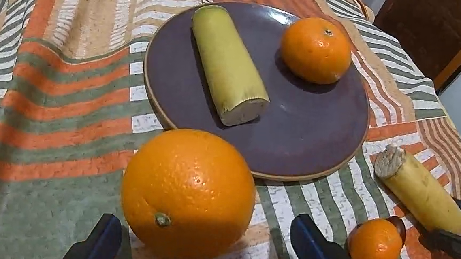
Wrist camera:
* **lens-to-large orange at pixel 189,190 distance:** 10 centimeters
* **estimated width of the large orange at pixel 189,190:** 6 centimeters
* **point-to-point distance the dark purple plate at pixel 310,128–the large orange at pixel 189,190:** 12 centimeters
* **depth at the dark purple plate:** 18 centimeters
